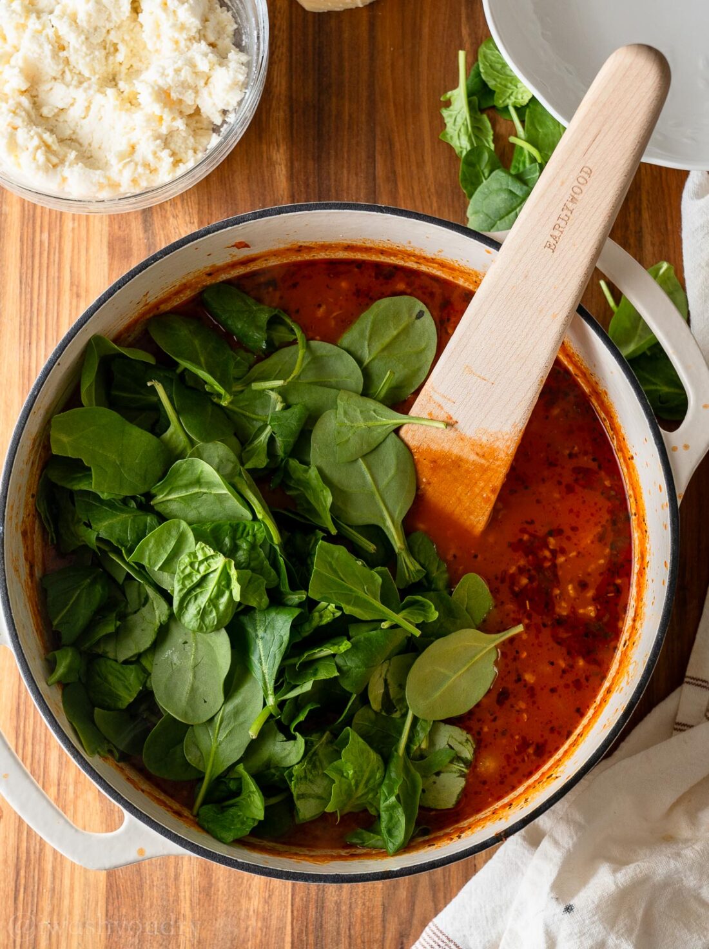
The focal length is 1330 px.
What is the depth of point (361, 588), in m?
0.597
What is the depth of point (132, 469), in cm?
60.4
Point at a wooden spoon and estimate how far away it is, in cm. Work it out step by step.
Pixel: (534, 293)
Opposite edges: (436, 508), (644, 46)
Size in pixels = √((644 - 436)² + (508 - 46)²) = 507 px
Real size ≈ 22.5 cm
Depth = focal length · real size / size in pixels = 1330 · 22.5 / 507 = 59.0 cm
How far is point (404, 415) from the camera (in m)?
0.624
